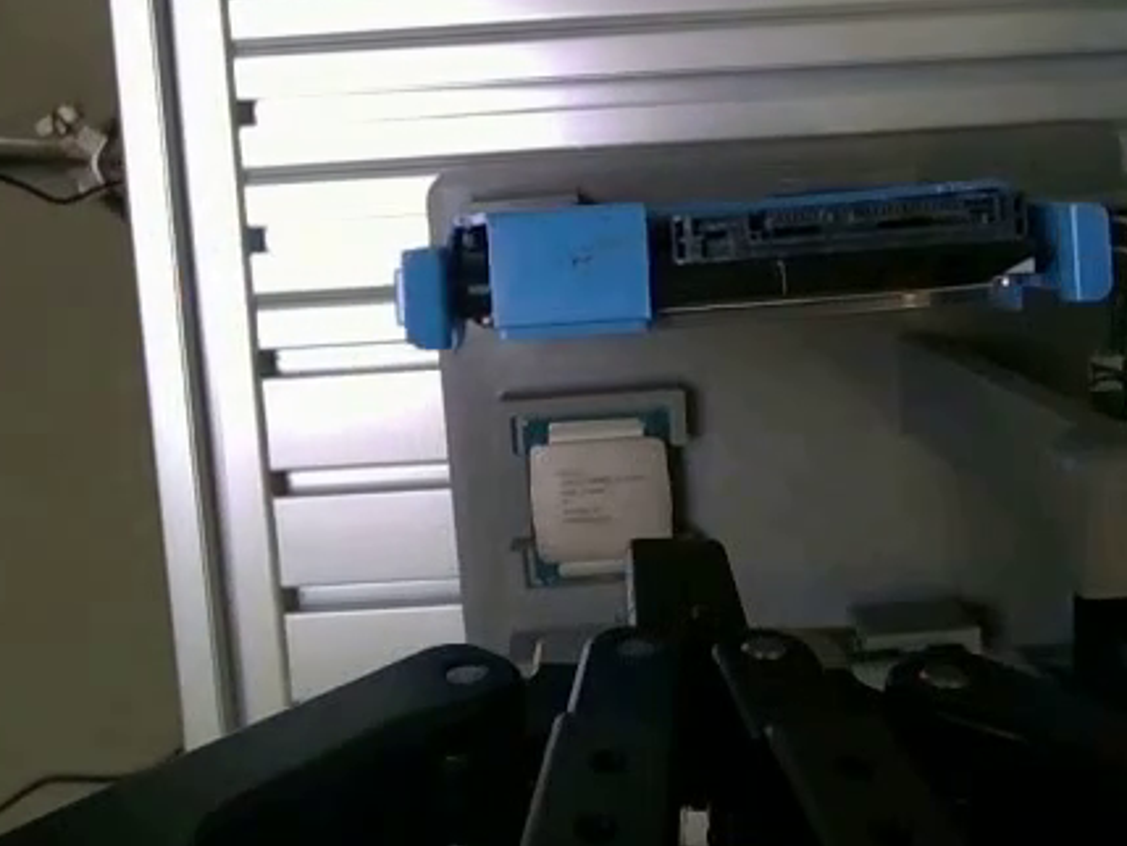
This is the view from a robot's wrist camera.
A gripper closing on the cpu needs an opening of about 42 millimeters.
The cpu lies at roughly 308 millimeters from the camera.
